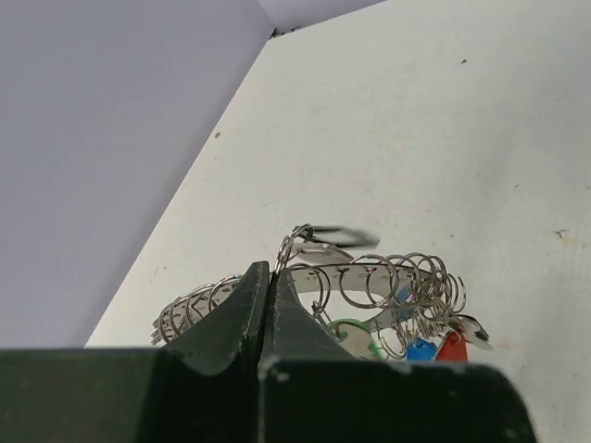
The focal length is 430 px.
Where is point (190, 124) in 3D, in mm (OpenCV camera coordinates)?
(-192, -178, 780)

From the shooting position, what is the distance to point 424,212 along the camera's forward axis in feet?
1.403

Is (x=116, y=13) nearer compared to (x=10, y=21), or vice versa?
(x=10, y=21)

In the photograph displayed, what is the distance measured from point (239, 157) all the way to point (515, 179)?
0.423m

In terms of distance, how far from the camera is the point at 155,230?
0.715m

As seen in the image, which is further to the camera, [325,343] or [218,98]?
[218,98]

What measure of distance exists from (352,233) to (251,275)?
34.3cm

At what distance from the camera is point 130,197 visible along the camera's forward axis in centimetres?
70.1

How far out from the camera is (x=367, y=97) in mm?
585

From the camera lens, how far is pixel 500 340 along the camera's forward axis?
32.3 centimetres

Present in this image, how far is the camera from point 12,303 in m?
0.578

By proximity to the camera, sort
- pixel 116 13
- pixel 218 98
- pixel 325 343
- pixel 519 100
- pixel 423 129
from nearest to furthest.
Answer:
pixel 325 343 < pixel 519 100 < pixel 423 129 < pixel 116 13 < pixel 218 98

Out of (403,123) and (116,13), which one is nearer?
(403,123)

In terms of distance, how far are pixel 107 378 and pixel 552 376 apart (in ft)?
1.100

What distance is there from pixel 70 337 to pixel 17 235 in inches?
6.82

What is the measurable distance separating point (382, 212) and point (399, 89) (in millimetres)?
191

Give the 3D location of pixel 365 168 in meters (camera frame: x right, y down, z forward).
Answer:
(0.083, -0.062, 0.510)

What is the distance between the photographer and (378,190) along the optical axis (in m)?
0.478

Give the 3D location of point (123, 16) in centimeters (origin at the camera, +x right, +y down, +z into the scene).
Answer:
(-27.6, -32.8, 67.6)

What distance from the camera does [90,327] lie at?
2.164 feet

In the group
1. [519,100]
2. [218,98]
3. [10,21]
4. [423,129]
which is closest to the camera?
[519,100]

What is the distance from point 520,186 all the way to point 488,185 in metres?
0.028

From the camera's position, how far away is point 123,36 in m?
0.677
